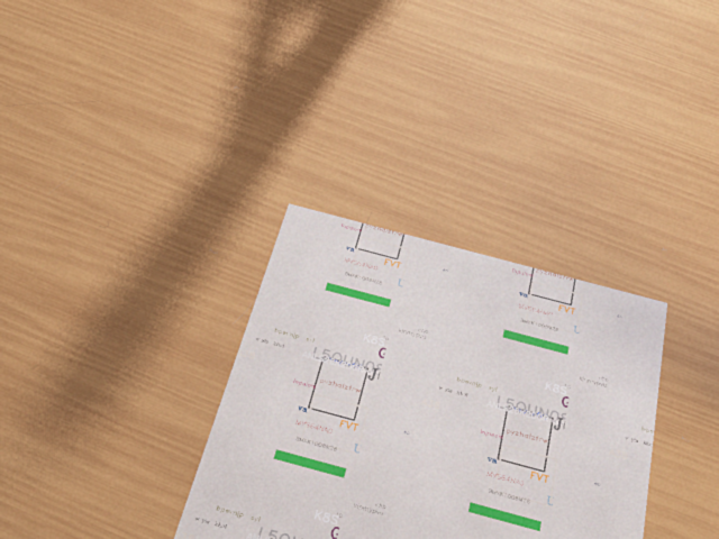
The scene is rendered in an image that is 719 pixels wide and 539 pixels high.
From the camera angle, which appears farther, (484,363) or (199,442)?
(484,363)

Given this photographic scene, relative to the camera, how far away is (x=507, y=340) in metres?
0.531

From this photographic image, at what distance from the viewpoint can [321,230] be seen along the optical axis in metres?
0.553

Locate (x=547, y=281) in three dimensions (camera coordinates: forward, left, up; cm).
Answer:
(55.1, -10.1, -0.6)

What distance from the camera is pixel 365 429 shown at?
0.499 metres

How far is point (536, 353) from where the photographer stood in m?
0.529

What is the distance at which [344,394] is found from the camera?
0.507 m

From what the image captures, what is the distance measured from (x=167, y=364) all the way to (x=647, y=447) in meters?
0.240

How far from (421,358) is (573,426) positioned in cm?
8.2

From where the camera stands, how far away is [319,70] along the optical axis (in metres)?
0.609

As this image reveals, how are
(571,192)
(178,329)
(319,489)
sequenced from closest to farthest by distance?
(319,489) < (178,329) < (571,192)

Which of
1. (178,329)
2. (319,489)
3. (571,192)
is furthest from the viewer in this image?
(571,192)

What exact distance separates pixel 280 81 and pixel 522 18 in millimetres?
162

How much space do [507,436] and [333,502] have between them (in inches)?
3.63

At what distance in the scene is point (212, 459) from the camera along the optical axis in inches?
19.06

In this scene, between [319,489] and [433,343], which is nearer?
[319,489]

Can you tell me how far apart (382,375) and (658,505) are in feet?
0.481

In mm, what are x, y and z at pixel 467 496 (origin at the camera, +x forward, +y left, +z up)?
(487, -51, -107)

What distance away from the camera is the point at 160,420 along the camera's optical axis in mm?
492

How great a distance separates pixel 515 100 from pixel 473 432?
0.213 metres

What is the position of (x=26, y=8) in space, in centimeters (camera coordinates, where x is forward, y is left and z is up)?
(61.0, 19.7, 15.5)

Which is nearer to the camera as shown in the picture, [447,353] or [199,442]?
[199,442]

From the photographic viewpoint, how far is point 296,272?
0.539 m
